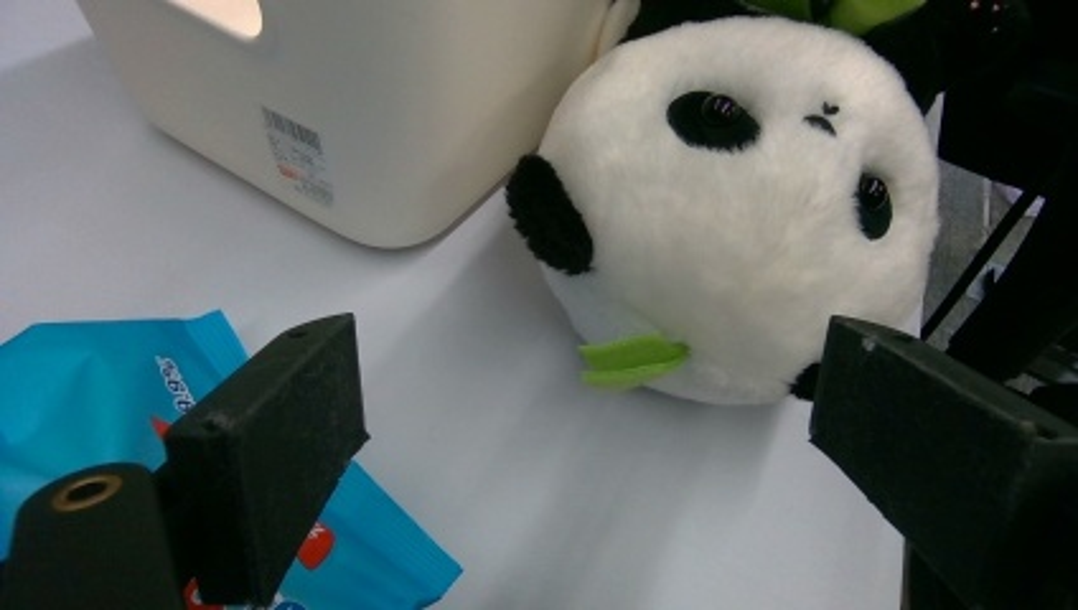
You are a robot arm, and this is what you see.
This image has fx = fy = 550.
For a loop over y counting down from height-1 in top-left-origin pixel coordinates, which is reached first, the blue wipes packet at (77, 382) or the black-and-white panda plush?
the blue wipes packet
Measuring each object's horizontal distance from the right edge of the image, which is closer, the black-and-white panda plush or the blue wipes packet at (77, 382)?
the black-and-white panda plush
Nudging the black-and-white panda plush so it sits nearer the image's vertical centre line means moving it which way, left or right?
left
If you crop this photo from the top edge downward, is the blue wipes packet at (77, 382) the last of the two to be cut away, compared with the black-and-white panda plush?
yes
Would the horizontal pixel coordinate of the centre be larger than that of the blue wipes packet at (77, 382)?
yes
